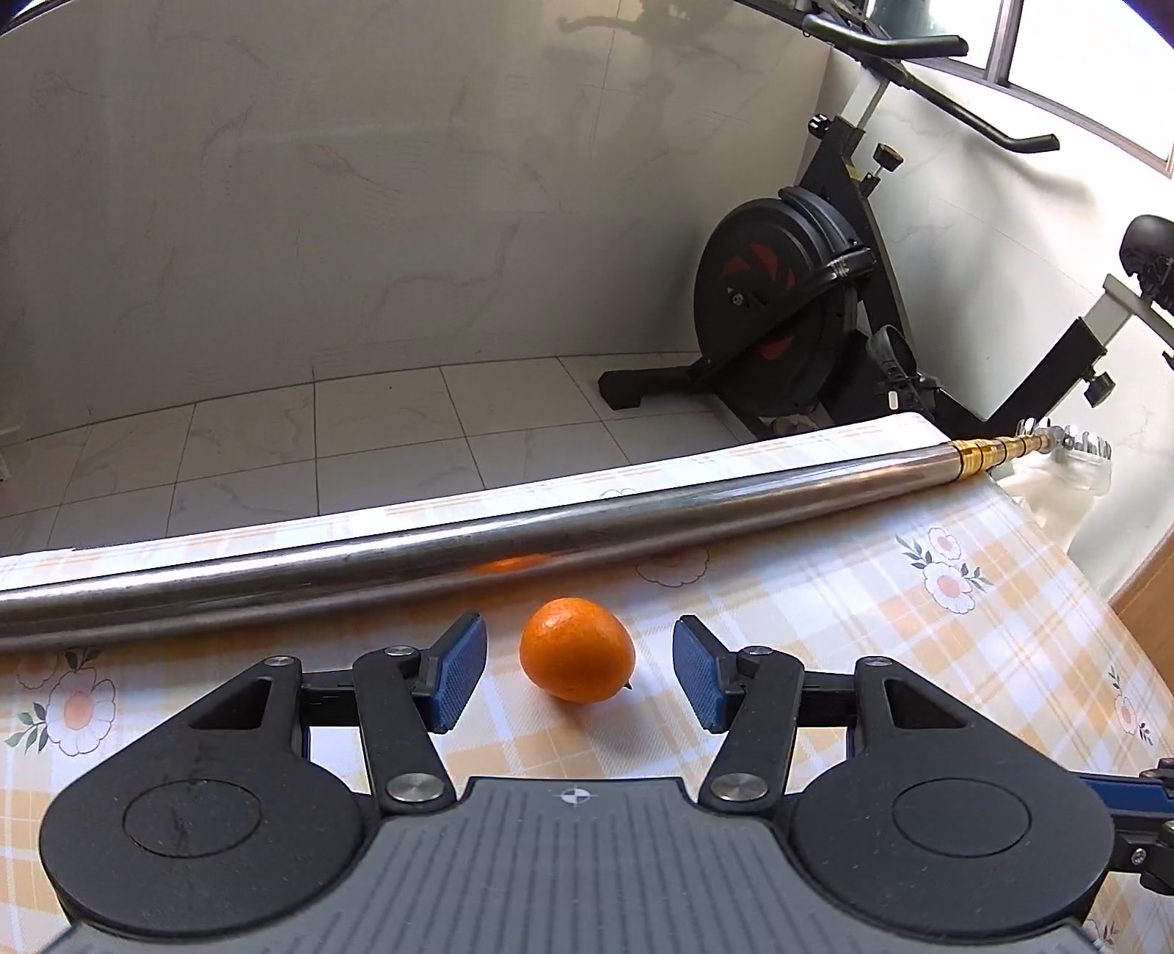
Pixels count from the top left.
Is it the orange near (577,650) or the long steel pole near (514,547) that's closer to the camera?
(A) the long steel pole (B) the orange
B
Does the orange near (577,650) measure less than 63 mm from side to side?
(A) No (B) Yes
B
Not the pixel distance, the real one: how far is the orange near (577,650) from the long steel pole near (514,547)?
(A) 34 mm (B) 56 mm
B
